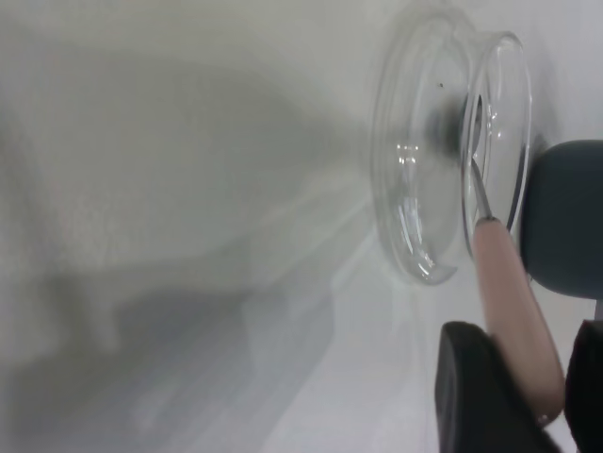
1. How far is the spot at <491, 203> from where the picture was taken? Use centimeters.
Depth: 28.9cm.
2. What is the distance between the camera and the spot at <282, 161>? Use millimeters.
Around 139mm.
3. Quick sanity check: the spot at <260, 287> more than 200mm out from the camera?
No.
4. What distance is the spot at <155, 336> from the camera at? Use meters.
That's 0.111m.
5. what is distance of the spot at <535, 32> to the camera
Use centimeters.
32.8cm.
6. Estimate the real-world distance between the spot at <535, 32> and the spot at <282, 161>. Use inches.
Straight line: 9.9in.
